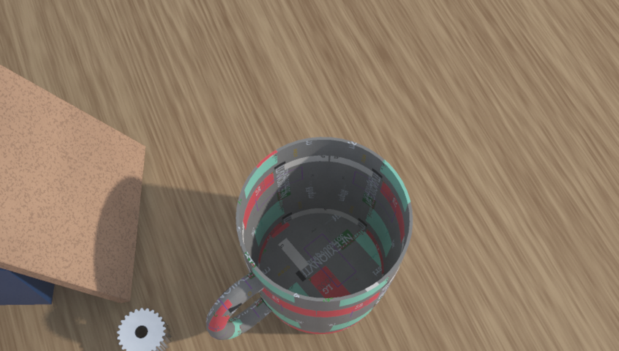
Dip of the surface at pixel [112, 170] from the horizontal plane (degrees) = 59
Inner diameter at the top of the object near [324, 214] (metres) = 0.08
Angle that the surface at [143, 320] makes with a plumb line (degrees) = 90
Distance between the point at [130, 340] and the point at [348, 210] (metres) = 0.14
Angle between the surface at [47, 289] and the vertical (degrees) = 0
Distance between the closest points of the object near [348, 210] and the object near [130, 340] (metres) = 0.03
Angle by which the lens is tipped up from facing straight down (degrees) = 25
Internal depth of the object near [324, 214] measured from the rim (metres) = 0.09
